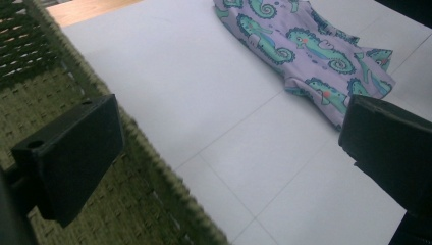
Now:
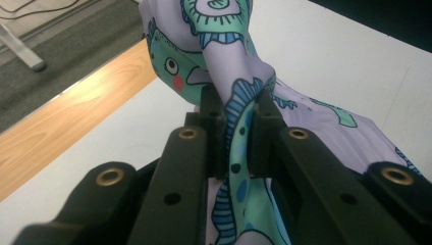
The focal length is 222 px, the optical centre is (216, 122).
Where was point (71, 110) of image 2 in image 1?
out of view
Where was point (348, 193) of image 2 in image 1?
on the gripper
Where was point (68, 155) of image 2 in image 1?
[110, 14]
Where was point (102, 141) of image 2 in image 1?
[134, 11]
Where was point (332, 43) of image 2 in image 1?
out of view
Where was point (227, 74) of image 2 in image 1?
out of view
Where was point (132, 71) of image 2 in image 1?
out of view
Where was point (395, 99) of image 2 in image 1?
[359, 33]
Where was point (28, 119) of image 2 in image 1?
out of view
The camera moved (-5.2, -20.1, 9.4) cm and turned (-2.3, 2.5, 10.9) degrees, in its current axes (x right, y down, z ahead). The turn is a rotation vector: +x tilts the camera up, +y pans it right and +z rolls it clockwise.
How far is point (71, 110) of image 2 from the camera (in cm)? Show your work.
Same point in image 1: out of view, so can't triangulate
Depth ≈ 32.0 cm
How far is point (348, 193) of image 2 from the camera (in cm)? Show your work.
Same point in image 1: it moves with the camera, so can't triangulate
Depth ≈ 5.6 cm
